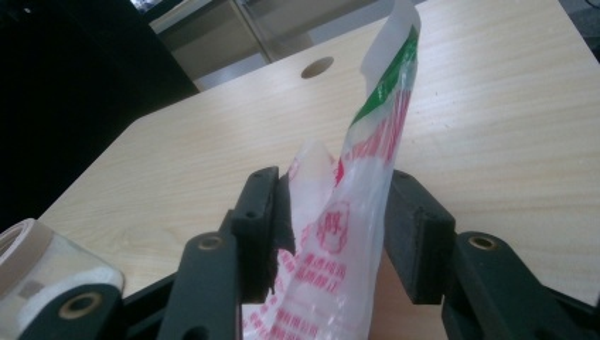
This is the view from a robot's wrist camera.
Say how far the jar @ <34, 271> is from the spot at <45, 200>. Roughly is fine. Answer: 110 cm.
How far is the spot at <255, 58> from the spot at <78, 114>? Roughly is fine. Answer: 90 cm.
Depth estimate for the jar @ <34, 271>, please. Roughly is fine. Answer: 22 cm.
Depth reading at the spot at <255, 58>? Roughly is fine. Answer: 169 cm.
